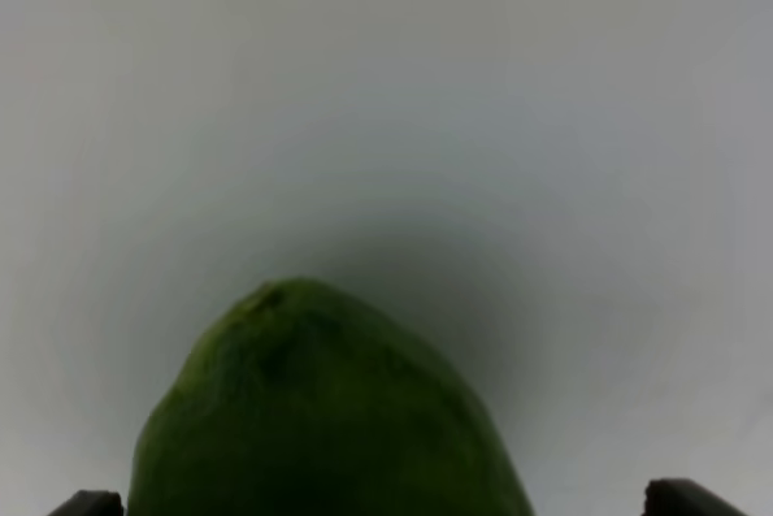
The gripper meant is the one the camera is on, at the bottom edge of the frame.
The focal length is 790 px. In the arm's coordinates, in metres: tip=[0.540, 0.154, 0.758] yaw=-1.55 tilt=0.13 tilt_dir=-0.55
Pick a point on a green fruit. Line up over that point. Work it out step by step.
Green fruit: at (324, 477)
Where the gripper would land: (384, 508)
Error right in the picture ≈ -0.010 m
Error up in the picture ≈ 0.017 m
Picture right, in the arm's axes = (cos(yaw), sin(yaw)) = (cos(-1.55), sin(-1.55)) = (0.021, -1.000)
Picture up, in the arm's axes = (-sin(yaw), cos(yaw)) = (1.000, 0.021)
Move = error right × picture right + error up × picture up = -0.010 × (0.021, -1.000) + 0.017 × (1.000, 0.021) = (0.017, 0.010) m
New position = tip + move = (0.540, 0.154) + (0.017, 0.010) = (0.557, 0.164) m
Length of the move = √(0.017² + 0.010²) = 0.01972 m
Lined up before moving (within 0.02 m)? 0.01972 < 0.02, so yes
